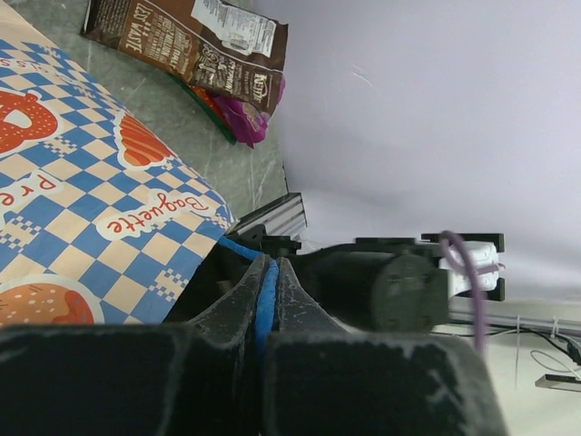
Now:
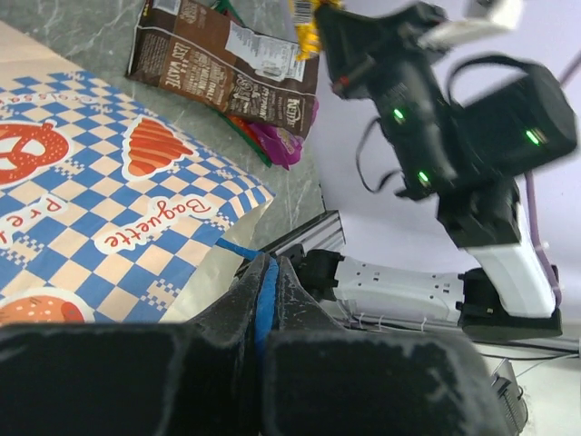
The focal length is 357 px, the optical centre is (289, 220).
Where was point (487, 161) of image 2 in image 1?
moved
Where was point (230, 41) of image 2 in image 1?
[196, 8]
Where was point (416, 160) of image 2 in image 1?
moved
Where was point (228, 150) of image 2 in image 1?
[191, 124]
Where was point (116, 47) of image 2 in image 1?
[70, 2]
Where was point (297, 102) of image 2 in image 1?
[264, 77]
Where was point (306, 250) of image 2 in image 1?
[268, 230]
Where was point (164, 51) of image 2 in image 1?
[125, 11]
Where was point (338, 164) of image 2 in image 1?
[302, 147]
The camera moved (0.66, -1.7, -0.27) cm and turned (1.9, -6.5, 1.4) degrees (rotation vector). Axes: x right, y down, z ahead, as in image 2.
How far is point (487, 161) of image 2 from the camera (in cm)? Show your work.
Same point in image 1: it moved, so can't triangulate
Estimated depth: about 27.0 cm
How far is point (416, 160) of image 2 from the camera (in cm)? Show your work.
Same point in image 1: it moved, so can't triangulate
Estimated depth: about 30.3 cm
